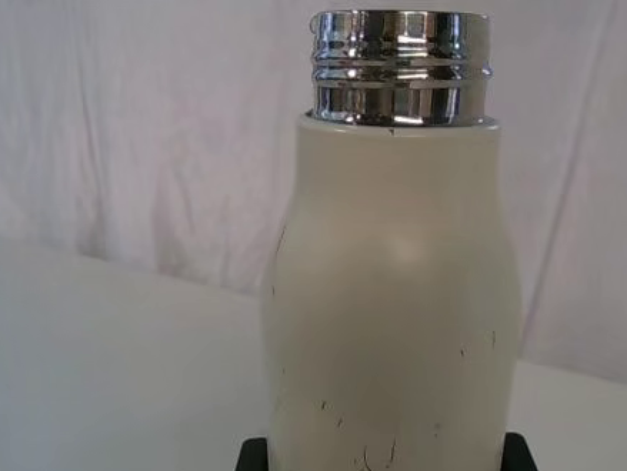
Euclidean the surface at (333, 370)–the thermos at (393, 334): 1.6 centimeters.
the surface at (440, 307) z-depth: 11.4 centimeters.
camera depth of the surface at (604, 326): 42.4 centimeters.
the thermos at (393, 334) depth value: 11.4 centimeters.
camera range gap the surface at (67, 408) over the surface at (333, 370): 25.2 centimeters.
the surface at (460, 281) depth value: 11.4 centimeters.
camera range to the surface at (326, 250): 11.7 centimeters.
